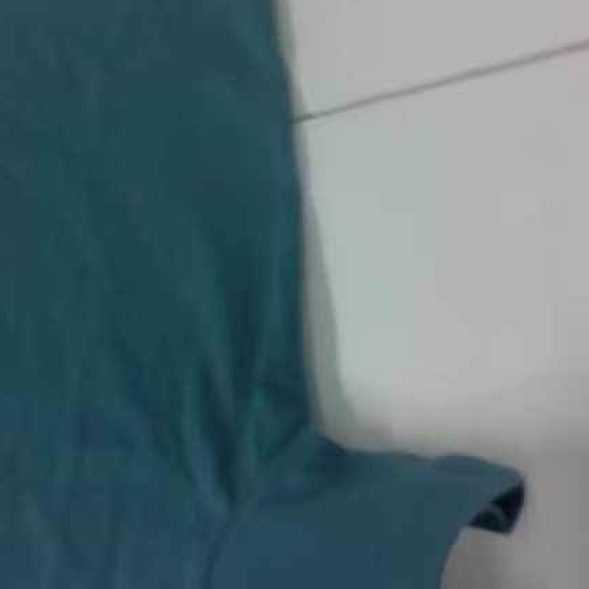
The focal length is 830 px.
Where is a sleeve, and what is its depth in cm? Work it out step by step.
Pixel: (397, 499)
Endpoints: (239, 510), (519, 510)
Size in pixels = 519 − 239 = 280 px
Physical size ≈ 9.3 cm
Distance = focal length × physical size ÷ size in pixels = 830 × 9.3 ÷ 280 = 27.6 cm
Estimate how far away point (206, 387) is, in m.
0.32
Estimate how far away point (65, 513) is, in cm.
32.3
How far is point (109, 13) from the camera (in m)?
0.44
